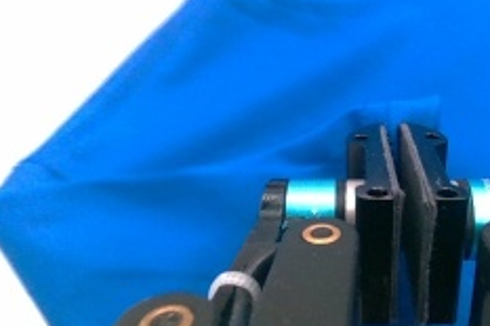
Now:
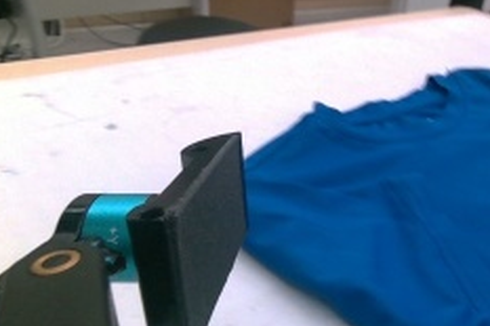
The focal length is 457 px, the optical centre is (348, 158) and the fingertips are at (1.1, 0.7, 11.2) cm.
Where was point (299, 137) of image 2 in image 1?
[196, 24]
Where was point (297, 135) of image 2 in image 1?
[192, 20]
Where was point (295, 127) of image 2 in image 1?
[190, 1]
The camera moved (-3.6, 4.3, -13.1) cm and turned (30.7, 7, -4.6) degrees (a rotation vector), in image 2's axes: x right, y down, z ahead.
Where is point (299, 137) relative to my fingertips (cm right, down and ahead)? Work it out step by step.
Same point in image 1: (196, 24)
Lens distortion: small
Without the rotation = (196, 24) rotated by (-30.7, -7, 4.6) degrees = (135, 260)
Disparity in x = 135 − 299 = -164 px
Pixels from centre = 135 − 348 = -213 px
Depth = (focal length × move right − pixels from centre × move ahead) / disparity = (457 × (-3.6) − (-213) × (-13.1)) / (-164) = (-1645.2 − 2790.3) / (-164) = -4435.5 / (-164) = 27.0 cm
Right of the camera = (x − centre x) × depth / focal length = (299 − 348) × 27.0 / 457 = -2.9 cm
Down from the camera = (y − centre y) × depth / focal length = (137 − 158) × 27.0 / 457 = -1.2 cm
From the fingertips = (right, down, depth) − fingertips = (-2.9, -1.2, 27.0) − (1.1, 0.7, 11.2) = (-4.0, -1.9, 15.8) cm
Between the fingers? no
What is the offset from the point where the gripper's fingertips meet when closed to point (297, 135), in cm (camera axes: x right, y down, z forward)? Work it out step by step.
Same point in image 1: (192, 20)
Lens distortion: small
Without the rotation = (192, 20) rotated by (-30.7, -7, 4.6) degrees = (132, 256)
Disparity in x = 132 − 297 = -165 px
Pixels from centre = 132 − 348 = -216 px
Depth = (focal length × move right − pixels from centre × move ahead) / disparity = (457 × (-3.6) − (-216) × (-13.1)) / (-165) = (-1645.2 − 2829.6) / (-165) = -4474.8 / (-165) = 27.1 cm
Right of the camera = (x − centre x) × depth / focal length = (297 − 348) × 27.1 / 457 = -3.0 cm
Down from the camera = (y − centre y) × depth / focal length = (135 − 158) × 27.1 / 457 = -1.4 cm
From the fingertips = (right, down, depth) − fingertips = (-3.0, -1.4, 27.1) − (1.1, 0.7, 11.2) = (-4.1, -2.1, 15.9) cm
Between the fingers? no
